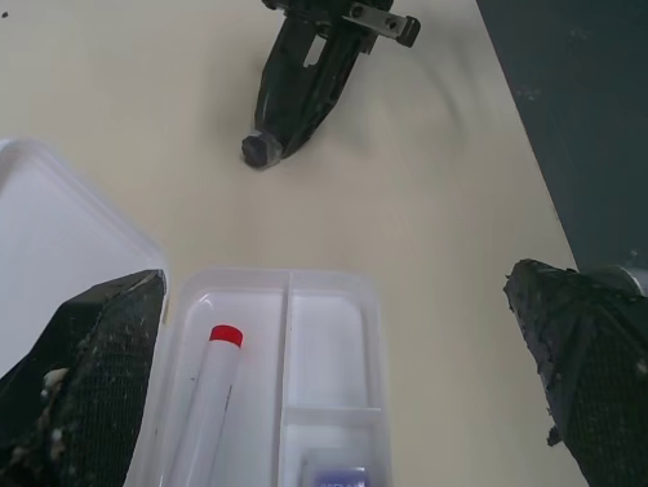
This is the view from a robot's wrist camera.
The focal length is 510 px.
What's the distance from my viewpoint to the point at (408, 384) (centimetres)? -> Approximately 20.6cm.
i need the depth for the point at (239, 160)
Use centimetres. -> Approximately 27.7cm.
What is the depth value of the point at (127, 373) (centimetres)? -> Approximately 7.9cm.
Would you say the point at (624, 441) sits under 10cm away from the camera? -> Yes.
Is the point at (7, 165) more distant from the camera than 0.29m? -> No.
